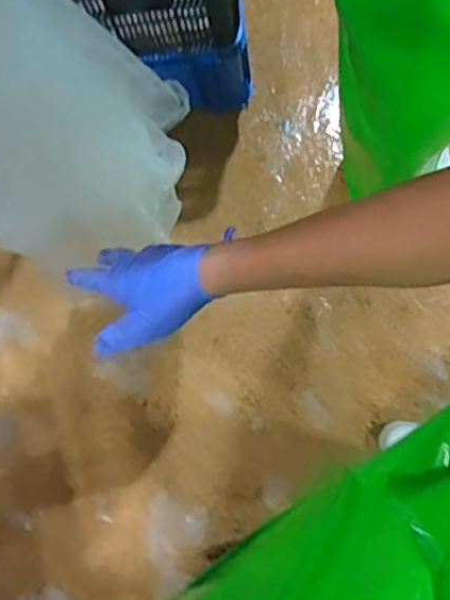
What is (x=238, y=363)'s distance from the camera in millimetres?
1408

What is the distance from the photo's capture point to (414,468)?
51.3cm

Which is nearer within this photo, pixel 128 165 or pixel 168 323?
pixel 168 323

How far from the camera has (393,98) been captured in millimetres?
847

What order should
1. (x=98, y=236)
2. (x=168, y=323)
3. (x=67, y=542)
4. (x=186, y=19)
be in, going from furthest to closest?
(x=67, y=542) → (x=186, y=19) → (x=98, y=236) → (x=168, y=323)

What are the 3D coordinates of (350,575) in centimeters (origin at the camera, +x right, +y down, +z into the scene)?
(8.7, 18.8, 46.1)

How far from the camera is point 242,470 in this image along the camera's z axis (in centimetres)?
138.1

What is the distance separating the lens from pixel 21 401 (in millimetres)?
1456

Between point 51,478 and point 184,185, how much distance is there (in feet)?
2.29

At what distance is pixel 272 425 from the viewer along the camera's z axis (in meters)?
1.39

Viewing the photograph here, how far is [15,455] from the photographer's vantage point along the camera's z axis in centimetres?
143.4

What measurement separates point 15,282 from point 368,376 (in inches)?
33.00

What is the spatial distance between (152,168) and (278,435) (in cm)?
67.7

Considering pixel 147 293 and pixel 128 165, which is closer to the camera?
pixel 147 293

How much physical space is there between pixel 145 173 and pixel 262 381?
60.7cm

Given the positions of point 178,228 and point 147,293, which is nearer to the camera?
point 147,293

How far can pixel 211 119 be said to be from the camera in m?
1.46

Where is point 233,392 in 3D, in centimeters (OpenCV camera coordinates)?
(1.9, 19.2, 140.3)

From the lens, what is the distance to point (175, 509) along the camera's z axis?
136.3 centimetres

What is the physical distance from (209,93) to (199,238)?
0.33m

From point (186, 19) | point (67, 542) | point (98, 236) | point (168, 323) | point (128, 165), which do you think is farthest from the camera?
point (67, 542)

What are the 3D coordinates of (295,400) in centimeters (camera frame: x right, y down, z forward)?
(14.8, 20.9, 138.8)

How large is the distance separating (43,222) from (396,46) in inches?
21.22
